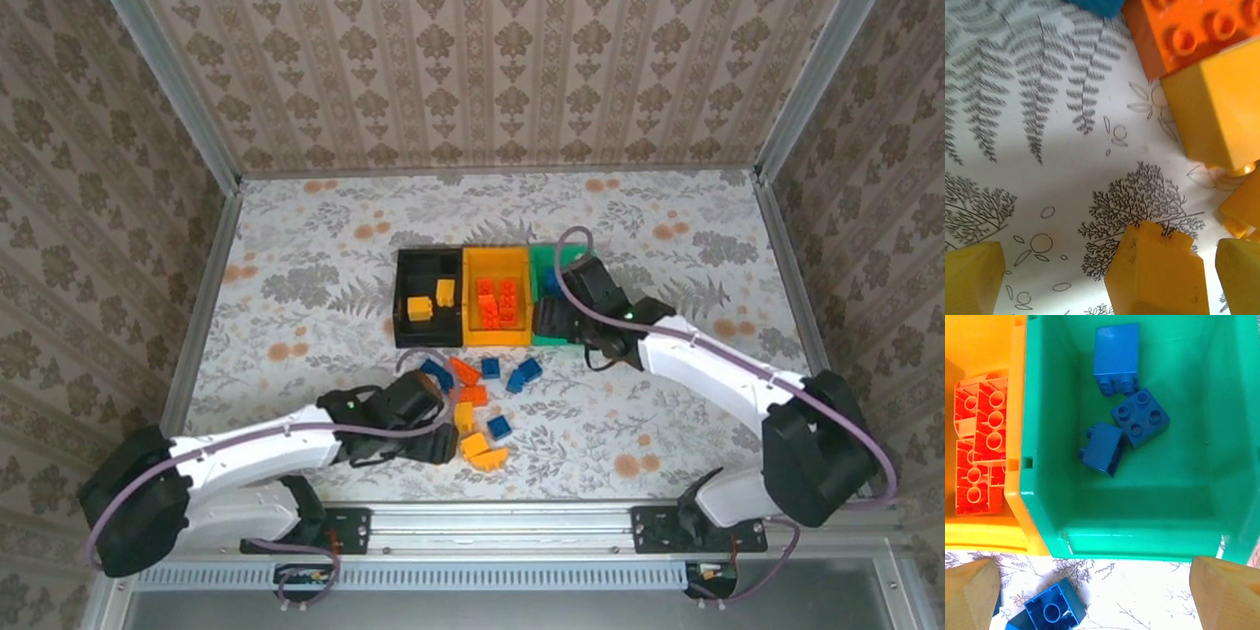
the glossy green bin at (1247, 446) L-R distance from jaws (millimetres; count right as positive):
70
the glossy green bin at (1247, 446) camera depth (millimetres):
116
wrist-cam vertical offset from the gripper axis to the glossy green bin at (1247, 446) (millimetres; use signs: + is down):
-33
